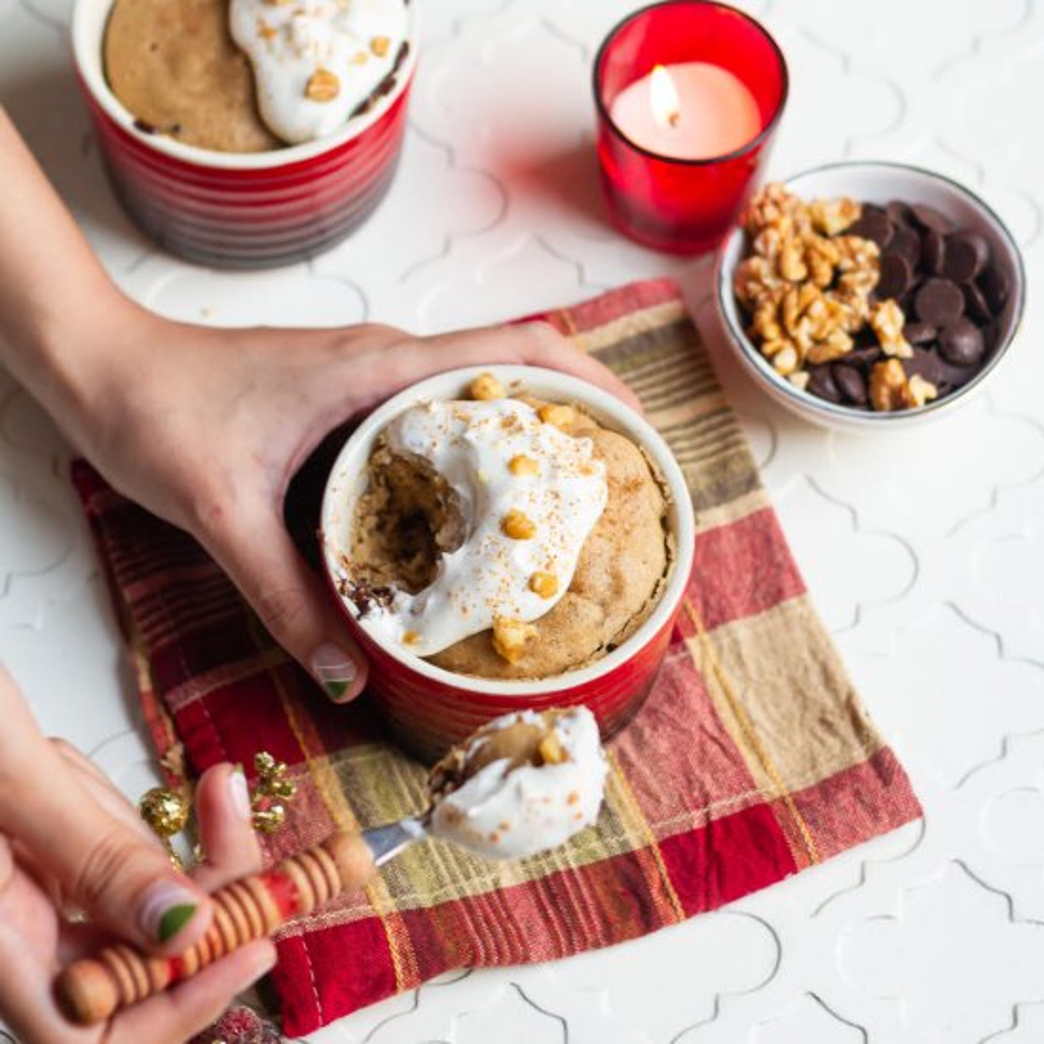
Prompt: Tell me if the gold ornament @ <270, 792> is farther away than the spoon with whipped cream.
Options: No | Yes
Response: Yes

Prompt: Which of the red ceramic ramekin @ <469, 697> and the lit candle is at the front, depth-wise?
Options: the lit candle | the red ceramic ramekin
Response: the red ceramic ramekin

Prompt: How far does the camera sit from the mug cake @ <505, 549>?
Options: 0.357 metres | 1.043 metres | 0.209 metres | 0.610 metres
Response: 0.610 metres

Prompt: Distance of the point at <253, 80> from the lens?
Options: 0.699 metres | 0.419 metres
Response: 0.699 metres

